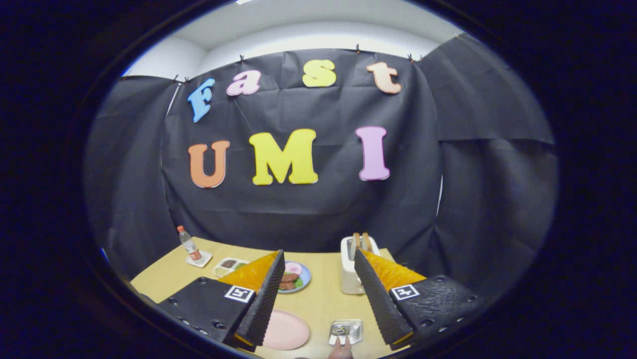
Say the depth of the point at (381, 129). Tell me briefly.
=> Roughly 0.750 m.
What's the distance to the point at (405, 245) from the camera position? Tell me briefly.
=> Roughly 0.805 m from the viewpoint.
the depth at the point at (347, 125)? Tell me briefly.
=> About 0.769 m from the camera.
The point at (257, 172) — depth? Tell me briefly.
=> About 0.777 m.
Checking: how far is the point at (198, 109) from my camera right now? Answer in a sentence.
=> The depth is 0.705 m.
